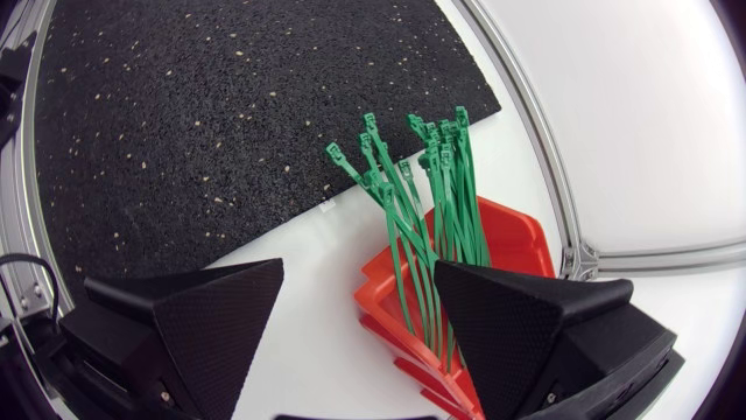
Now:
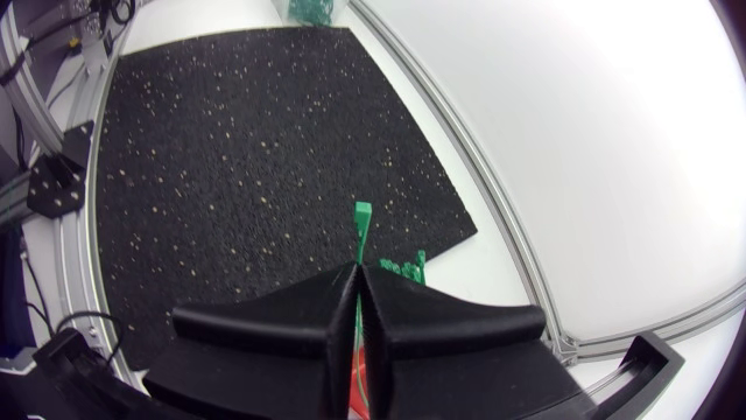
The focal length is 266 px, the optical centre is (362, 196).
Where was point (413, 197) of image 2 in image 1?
[429, 58]
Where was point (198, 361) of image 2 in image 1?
on the gripper
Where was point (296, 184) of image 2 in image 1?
[283, 33]
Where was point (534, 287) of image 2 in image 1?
[555, 180]
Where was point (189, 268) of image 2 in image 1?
[138, 161]
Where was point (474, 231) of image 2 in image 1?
[498, 108]
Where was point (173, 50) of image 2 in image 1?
out of view
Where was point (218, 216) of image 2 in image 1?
[177, 81]
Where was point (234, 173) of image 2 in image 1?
[201, 28]
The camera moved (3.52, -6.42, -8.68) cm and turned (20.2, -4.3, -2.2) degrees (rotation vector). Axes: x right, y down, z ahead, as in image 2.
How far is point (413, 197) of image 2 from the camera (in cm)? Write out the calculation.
Same point in image 1: (429, 58)
Lens distortion: too large to triangulate
Depth by eye ≈ 43.2 cm
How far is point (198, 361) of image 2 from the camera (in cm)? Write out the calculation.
Same point in image 1: it moves with the camera, so can't triangulate
Depth by eye ≈ 3.1 cm
